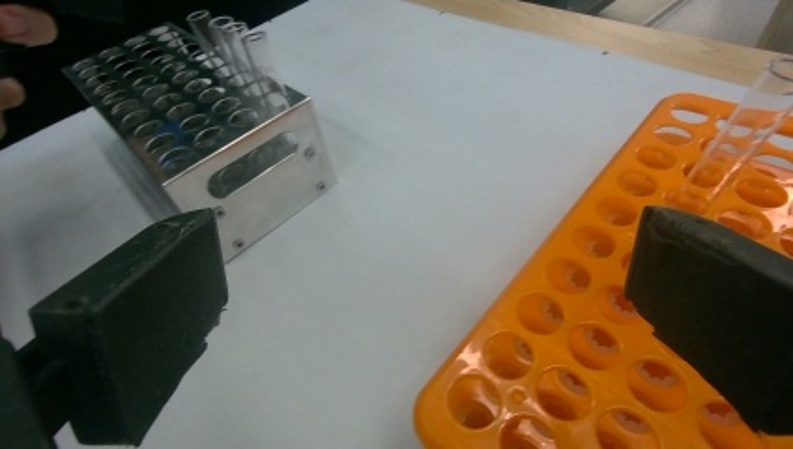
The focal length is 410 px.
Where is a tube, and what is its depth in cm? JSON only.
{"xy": [762, 113], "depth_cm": 14.5}
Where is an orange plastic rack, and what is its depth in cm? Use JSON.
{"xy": [560, 376], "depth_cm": 14.7}
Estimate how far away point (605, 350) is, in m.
0.15
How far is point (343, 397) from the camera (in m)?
0.20
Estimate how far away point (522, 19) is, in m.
0.47
